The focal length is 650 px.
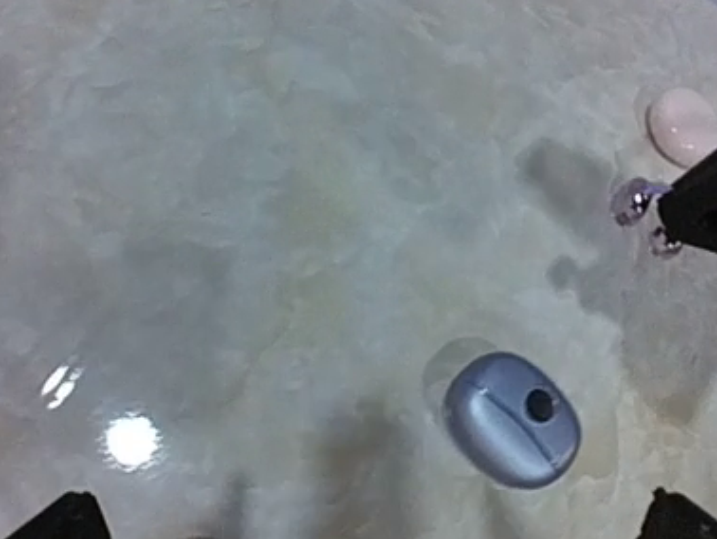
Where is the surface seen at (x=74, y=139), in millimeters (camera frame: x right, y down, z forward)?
(-133, -59, 279)

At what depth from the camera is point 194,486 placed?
0.249m

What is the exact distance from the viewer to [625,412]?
0.294 m

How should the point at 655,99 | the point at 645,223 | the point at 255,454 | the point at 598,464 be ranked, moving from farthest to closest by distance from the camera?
the point at 655,99
the point at 598,464
the point at 255,454
the point at 645,223

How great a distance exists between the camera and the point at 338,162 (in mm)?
301

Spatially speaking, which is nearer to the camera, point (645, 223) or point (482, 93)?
point (645, 223)

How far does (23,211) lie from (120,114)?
6.5cm

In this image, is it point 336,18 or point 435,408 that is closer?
point 435,408

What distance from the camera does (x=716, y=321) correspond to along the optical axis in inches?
12.53

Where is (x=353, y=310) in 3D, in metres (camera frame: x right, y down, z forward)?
(-0.002, 0.018, 0.283)

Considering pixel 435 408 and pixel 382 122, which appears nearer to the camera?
pixel 435 408

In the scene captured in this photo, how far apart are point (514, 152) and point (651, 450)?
0.167 meters

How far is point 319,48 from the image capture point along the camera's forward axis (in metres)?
0.317

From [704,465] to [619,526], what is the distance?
0.060m

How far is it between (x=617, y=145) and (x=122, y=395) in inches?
11.17

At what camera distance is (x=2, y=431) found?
0.239 metres

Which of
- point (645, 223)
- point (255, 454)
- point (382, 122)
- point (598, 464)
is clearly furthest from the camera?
point (382, 122)

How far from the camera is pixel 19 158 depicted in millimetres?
271

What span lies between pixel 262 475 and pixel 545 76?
25.4cm

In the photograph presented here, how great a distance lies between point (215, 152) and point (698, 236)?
0.208 meters

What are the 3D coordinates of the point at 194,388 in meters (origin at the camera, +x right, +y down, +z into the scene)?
(-0.068, 0.050, 0.261)

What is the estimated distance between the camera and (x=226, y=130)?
11.60 inches

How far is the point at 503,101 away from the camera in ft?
1.082
